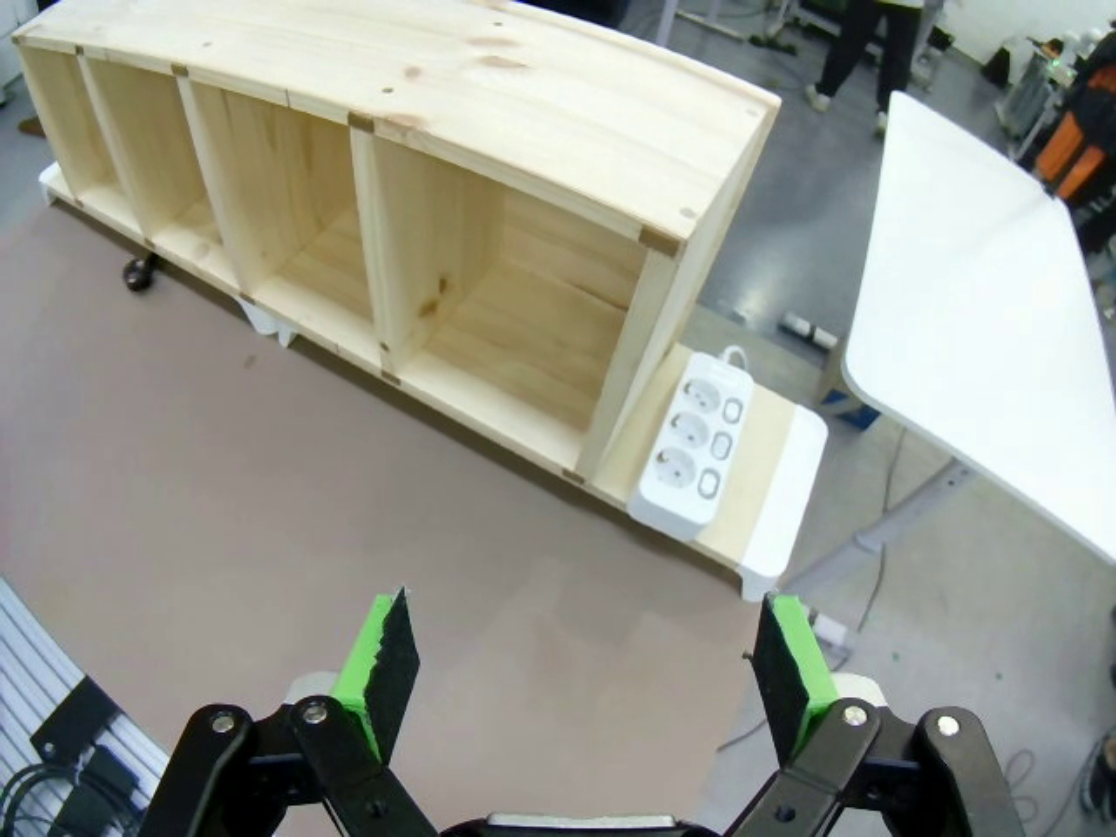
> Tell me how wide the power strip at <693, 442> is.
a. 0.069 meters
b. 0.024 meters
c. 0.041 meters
a
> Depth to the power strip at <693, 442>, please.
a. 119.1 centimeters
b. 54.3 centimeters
b
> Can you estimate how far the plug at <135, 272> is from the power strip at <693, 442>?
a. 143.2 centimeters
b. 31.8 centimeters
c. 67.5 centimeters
c
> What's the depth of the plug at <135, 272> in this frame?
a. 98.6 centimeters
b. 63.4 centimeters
b
